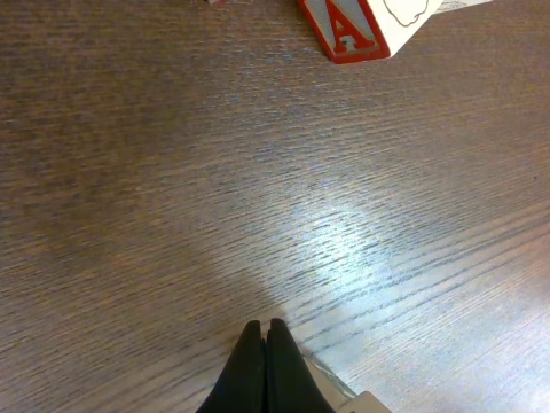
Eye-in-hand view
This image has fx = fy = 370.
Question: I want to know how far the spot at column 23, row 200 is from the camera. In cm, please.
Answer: About 10.2 cm

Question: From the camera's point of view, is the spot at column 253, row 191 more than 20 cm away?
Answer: No

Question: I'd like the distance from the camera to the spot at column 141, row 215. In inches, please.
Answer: About 4.7 in

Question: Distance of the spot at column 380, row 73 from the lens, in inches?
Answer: About 6.2 in

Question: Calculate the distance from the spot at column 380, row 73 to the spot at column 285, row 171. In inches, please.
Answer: About 2.4 in

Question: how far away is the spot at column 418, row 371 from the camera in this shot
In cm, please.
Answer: About 22.3 cm

